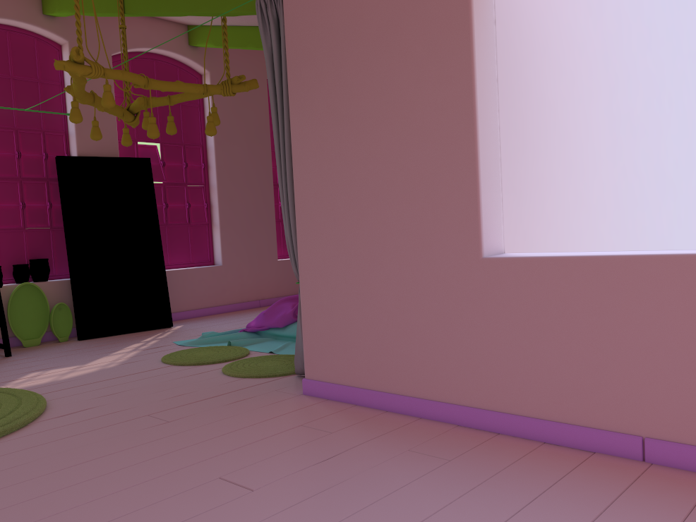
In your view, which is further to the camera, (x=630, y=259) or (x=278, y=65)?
(x=278, y=65)

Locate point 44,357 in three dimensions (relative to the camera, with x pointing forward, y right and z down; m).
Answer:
(6.29, -3.06, 0.97)

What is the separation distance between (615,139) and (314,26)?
8.38 ft

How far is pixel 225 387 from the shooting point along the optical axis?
4597 mm

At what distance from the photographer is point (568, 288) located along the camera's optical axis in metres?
2.99

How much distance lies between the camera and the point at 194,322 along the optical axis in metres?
8.34

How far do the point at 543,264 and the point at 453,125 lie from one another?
0.88m

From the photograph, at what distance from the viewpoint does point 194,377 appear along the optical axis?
16.5ft

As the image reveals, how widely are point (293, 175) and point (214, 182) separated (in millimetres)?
5284

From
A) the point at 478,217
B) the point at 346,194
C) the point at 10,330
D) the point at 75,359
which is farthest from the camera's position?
the point at 10,330

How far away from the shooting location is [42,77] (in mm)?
7585

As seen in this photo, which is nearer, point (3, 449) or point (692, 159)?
point (3, 449)

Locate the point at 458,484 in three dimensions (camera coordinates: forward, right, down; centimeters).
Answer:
(266, 47, 95)

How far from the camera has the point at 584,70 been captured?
4500 mm

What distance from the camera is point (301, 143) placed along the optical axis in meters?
4.14

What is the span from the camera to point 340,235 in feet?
13.0

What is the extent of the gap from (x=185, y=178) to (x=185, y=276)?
1424 mm

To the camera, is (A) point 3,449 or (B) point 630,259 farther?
(A) point 3,449

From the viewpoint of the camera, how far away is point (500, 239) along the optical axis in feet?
11.3

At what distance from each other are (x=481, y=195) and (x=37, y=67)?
6.45 m

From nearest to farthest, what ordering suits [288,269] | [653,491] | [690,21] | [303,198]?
[653,491]
[303,198]
[690,21]
[288,269]

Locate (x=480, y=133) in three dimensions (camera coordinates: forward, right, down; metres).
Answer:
(3.28, 0.69, -0.67)

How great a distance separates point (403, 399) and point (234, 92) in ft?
10.8
